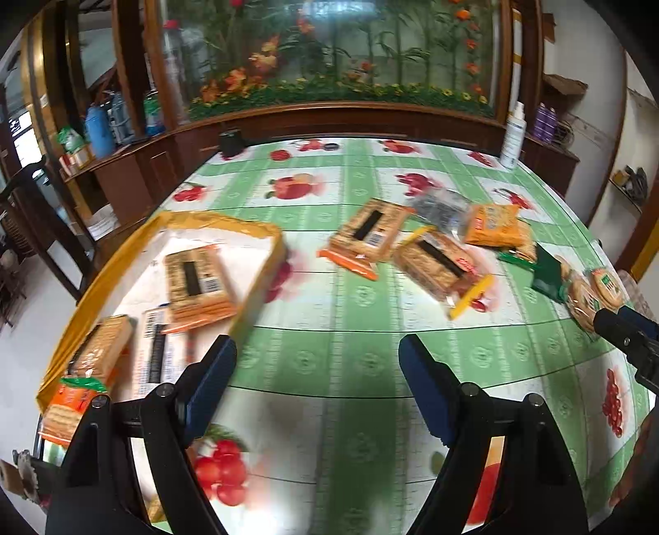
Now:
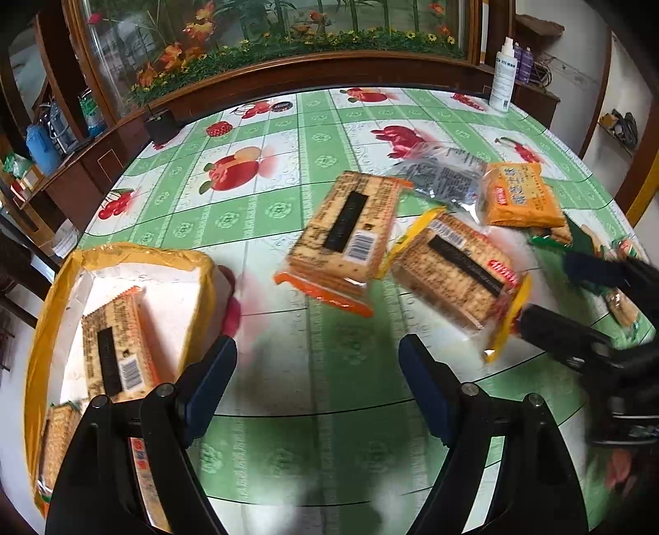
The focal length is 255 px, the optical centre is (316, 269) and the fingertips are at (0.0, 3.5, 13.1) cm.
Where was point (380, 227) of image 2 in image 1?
[388, 232]
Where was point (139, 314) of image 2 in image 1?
[216, 260]
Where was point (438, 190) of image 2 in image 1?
[433, 217]
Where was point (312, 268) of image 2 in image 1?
[343, 247]
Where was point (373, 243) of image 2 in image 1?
[383, 238]
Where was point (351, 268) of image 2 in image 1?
[367, 249]
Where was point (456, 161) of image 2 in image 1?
[449, 199]
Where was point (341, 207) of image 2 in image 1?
[366, 218]
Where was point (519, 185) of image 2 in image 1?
[495, 218]
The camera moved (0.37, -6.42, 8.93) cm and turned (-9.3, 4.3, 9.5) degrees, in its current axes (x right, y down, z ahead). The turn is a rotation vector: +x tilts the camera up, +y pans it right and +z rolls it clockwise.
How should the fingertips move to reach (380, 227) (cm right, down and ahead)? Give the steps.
Match in image 1: (388, 232)
Lens distortion: small
Corrected for the turn = (388, 232) rotated by (9.3, -4.3, -9.5) degrees = (360, 179)
Shift in y = 179 − 227 = -48 px
Pixels from centre = 179 − 269 = -90 px
Depth = (focal length × move down − pixels from centre × move ahead) ÷ shift = (255 × (-6.42) − (-90) × 8.93) ÷ (-48) = (-1637.1 − (-803.7)) ÷ (-48) = -833.4 ÷ (-48) = 17.4 cm
Right of the camera = (x − centre x) × depth ÷ focal length = (380 − 316) × 17.4 ÷ 255 = 4.4 cm
Down from the camera = (y − centre y) × depth ÷ focal length = (227 − 269) × 17.4 ÷ 255 = -2.9 cm
From the fingertips = (right, down, depth) − fingertips = (4.4, -2.9, 17.4) − (0.0, 3.5, 13.1) = (4.4, -6.4, 4.3) cm
Between the fingers? no
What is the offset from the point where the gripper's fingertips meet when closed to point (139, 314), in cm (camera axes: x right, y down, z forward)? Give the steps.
Match in image 1: (216, 260)
Lens distortion: too large to triangulate
Depth by eye ≈ 15.0 cm
Right of the camera ≈ -12.9 cm
Down from the camera ≈ 3.3 cm
From the fingertips = (right, down, depth) − fingertips = (-12.9, 3.3, 15.0) − (0.0, 3.5, 13.1) = (-12.9, -0.2, 1.9) cm
Between the fingers? no
